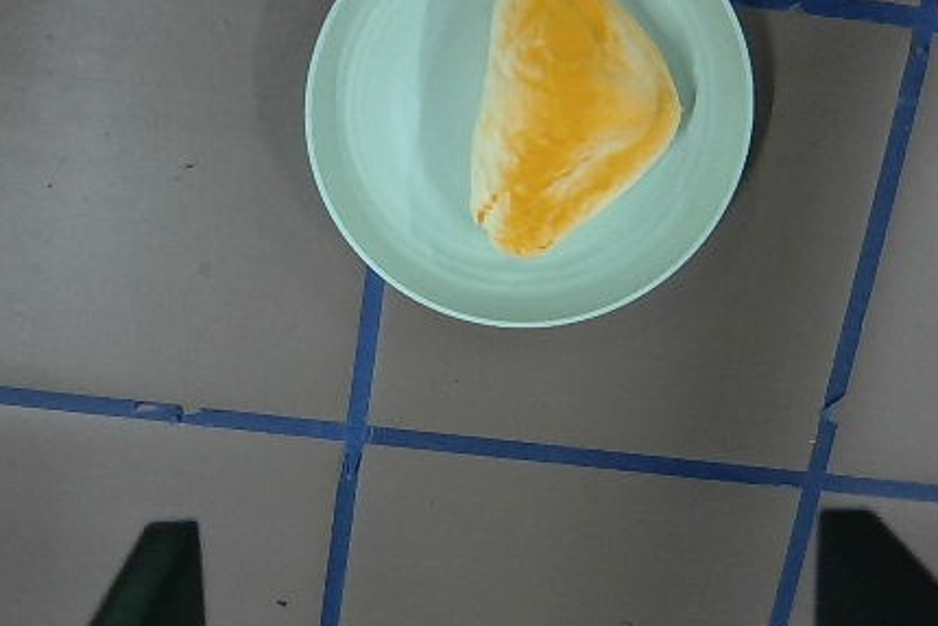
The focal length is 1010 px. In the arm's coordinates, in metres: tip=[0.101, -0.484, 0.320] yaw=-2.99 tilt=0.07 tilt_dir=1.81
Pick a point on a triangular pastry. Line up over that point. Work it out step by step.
Triangular pastry: pixel (568, 94)
Going straight down, the gripper lands at: (449, 170)
Offset right in the picture ≈ 0.049 m
Offset up in the picture ≈ 0.038 m
Picture right, in the arm's axes = (cos(yaw), sin(yaw)) = (cos(-2.99), sin(-2.99)) = (-0.989, -0.151)
Picture up, in the arm's axes = (-sin(yaw), cos(yaw)) = (0.151, -0.989)
Move = offset right × picture right + offset up × picture up = 0.049 × (-0.989, -0.151) + 0.038 × (0.151, -0.989) = (-0.043, -0.045) m
New position = tip + move = (0.101, -0.484) + (-0.043, -0.045) = (0.058, -0.529) m
Distance to move = √((-0.043)² + (-0.045)²) = 0.062 m
Already lined up (within 0.02 m)? 0.062 ≥ 0.02, so no
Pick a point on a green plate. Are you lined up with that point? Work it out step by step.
Green plate: pixel (378, 193)
Going straight down, the gripper lands at: (449, 170)
Offset right in the picture ≈ -0.034 m
Offset up in the picture ≈ -0.009 m
Picture right, in the arm's axes = (cos(yaw), sin(yaw)) = (cos(-2.99), sin(-2.99)) = (-0.989, -0.151)
Picture up, in the arm's axes = (-sin(yaw), cos(yaw)) = (0.151, -0.989)
Move = offset right × picture right + offset up × picture up = -0.034 × (-0.989, -0.151) + (-0.009) × (0.151, -0.989) = (0.032, 0.014) m
New position = tip + move = (0.101, -0.484) + (0.032, 0.014) = (0.133, -0.470) m
Distance to move = √(0.032² + 0.014²) = 0.035 m
Lined up (within 0.02 m)? 0.035 ≥ 0.02, so no
